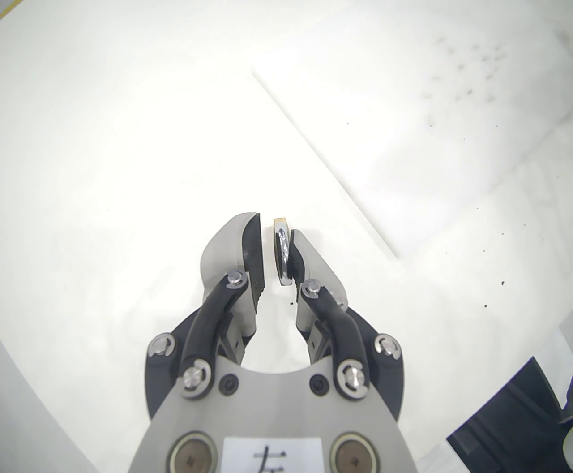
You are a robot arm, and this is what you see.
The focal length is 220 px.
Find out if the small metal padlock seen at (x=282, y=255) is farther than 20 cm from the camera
No

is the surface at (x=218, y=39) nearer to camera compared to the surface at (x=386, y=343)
No

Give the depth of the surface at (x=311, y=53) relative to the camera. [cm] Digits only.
17.5

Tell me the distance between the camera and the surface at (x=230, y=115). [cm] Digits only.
17.5

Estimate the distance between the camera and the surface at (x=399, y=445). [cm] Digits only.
4.7

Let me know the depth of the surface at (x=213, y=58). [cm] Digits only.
17.5

